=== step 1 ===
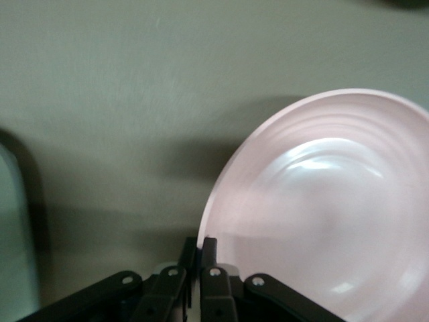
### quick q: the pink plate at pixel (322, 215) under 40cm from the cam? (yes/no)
Yes

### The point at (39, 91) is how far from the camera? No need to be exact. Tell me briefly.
I'd say 18cm.

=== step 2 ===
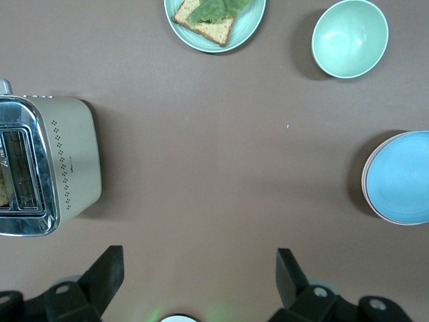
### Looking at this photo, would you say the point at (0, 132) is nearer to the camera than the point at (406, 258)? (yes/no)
Yes

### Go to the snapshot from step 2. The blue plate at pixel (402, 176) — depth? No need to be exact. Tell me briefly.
Estimated at 55cm.

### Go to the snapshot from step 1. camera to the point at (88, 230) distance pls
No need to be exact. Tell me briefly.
20cm, roughly.

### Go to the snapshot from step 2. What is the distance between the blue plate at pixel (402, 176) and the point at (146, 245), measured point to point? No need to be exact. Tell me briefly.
I get 61cm.

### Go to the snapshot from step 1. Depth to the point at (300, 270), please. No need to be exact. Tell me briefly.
The point at (300, 270) sits about 19cm away.

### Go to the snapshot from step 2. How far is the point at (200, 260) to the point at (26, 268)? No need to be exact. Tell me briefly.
Around 48cm, point to point.

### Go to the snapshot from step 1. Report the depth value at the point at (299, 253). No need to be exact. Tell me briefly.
About 19cm.

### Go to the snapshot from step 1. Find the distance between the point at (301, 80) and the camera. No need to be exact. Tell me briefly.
The camera is 19cm from the point at (301, 80).

